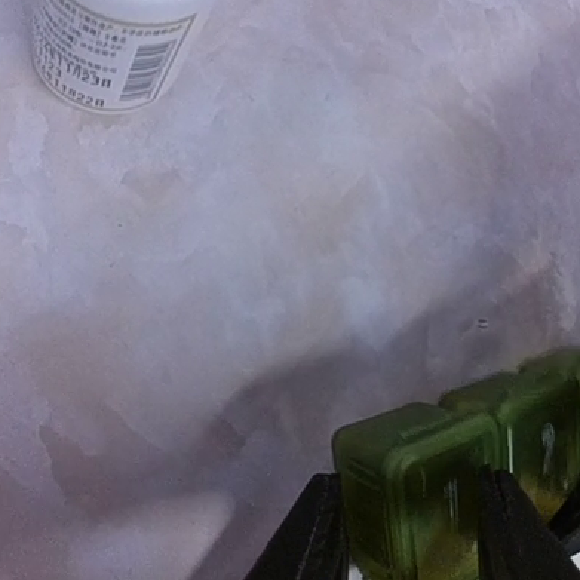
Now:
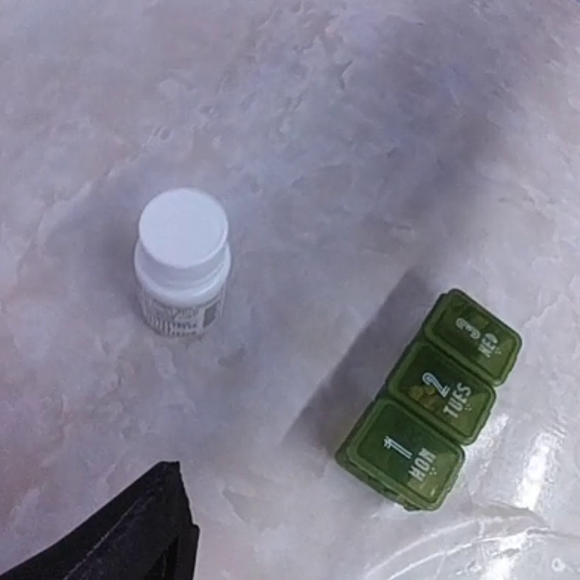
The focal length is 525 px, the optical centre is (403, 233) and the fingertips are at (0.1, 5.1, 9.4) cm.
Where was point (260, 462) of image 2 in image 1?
[130, 394]
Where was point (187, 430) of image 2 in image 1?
[16, 283]
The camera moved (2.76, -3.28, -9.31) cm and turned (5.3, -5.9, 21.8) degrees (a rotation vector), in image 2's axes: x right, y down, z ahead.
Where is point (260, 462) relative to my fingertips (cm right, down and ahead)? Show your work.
In image 1: (130, 394)
Lens distortion: too large to triangulate
Estimated depth ≈ 17.8 cm
Right of the camera ≈ -5.3 cm
Down from the camera ≈ 8.5 cm
Offset = (right, down, depth) - fingertips = (-5.3, 8.5, 17.8) - (0.1, 5.1, 9.4) = (-5.4, 3.4, 8.4) cm
If I closed now, would that point be between the fingertips? no
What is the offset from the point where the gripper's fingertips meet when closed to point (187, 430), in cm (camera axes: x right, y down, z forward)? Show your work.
In image 1: (16, 283)
Lens distortion: too large to triangulate
Estimated depth ≈ 17.3 cm
Right of the camera ≈ -8.0 cm
Down from the camera ≈ 7.3 cm
Offset = (right, down, depth) - fingertips = (-8.0, 7.3, 17.3) - (0.1, 5.1, 9.4) = (-8.1, 2.2, 7.9) cm
If I closed now, would that point be between the fingertips? no
